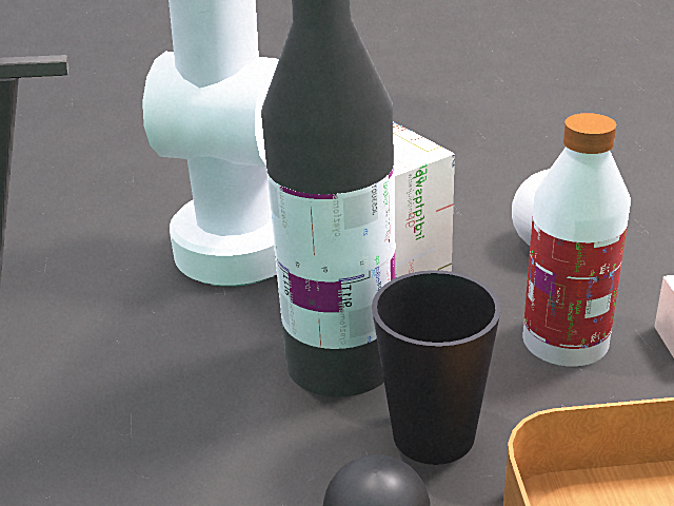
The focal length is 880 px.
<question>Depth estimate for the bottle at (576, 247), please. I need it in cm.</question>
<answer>Measured from the camera, the bottle at (576, 247) is 54 centimeters away.</answer>
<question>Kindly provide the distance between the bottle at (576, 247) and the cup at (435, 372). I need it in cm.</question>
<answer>The distance from the bottle at (576, 247) to the cup at (435, 372) is 13 centimeters.</answer>
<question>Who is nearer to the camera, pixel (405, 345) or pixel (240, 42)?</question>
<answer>When pixel (405, 345) and pixel (240, 42) are compared by distance to the camera, the closer is pixel (405, 345).</answer>
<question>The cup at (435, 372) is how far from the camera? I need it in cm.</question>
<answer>Relative to the camera, the cup at (435, 372) sits at a depth of 47 centimeters.</answer>
